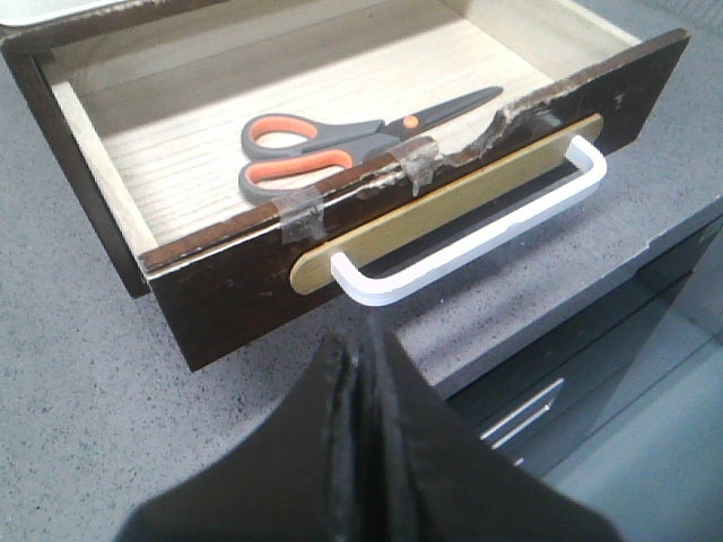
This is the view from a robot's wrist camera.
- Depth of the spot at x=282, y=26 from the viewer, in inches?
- about 17.4 in
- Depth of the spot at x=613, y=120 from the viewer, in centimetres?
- about 32.6 cm
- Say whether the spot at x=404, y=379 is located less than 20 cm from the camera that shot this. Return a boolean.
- true
